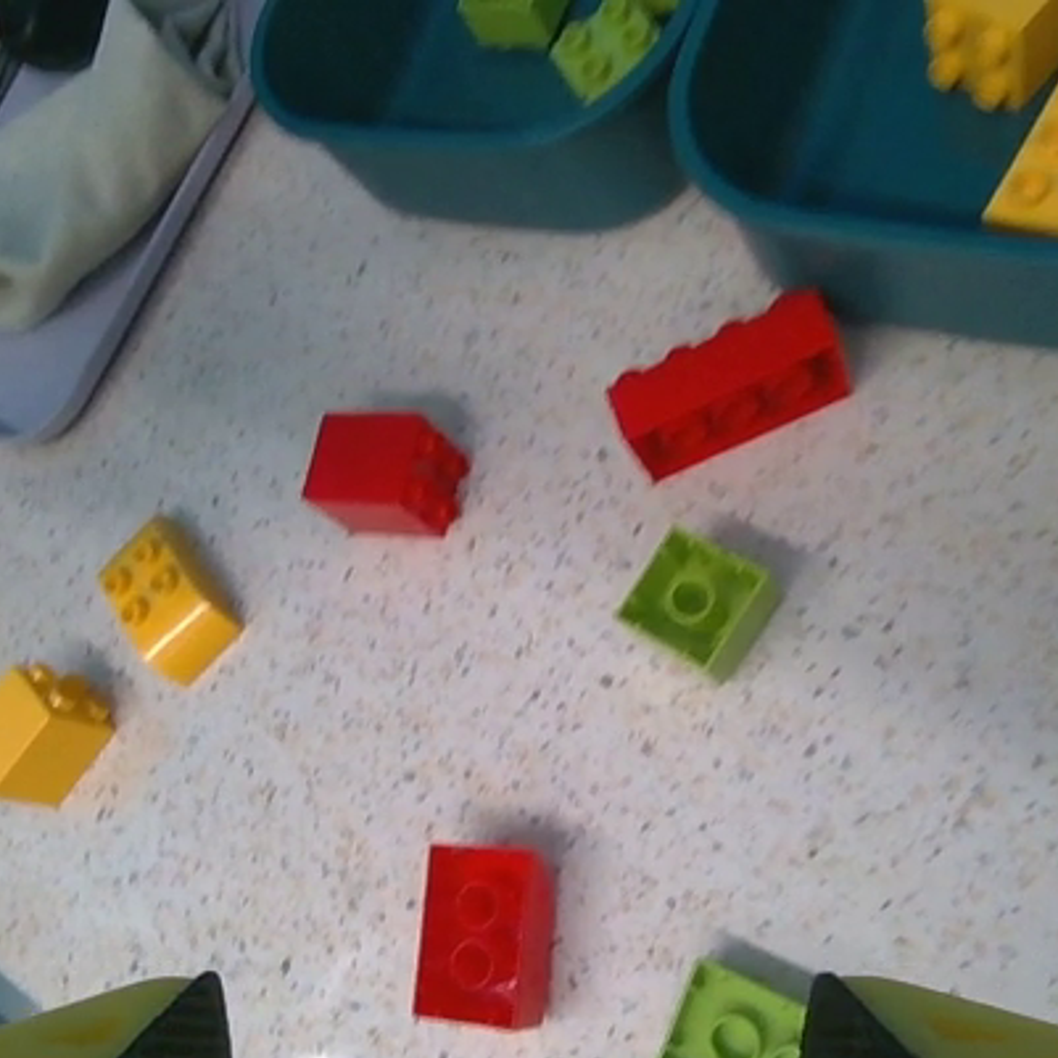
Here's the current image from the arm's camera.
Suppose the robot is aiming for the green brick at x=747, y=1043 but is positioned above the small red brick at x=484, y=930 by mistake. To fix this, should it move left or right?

right

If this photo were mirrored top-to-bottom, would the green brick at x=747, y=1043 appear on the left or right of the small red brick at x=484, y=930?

right

